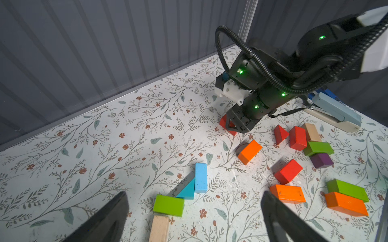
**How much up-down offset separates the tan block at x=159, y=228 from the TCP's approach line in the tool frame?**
Down 0.194 m

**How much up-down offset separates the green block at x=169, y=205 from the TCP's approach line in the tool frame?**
Down 0.179 m

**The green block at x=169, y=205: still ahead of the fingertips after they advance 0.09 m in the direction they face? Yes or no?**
Yes

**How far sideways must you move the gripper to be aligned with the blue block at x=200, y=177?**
Right 0.017 m

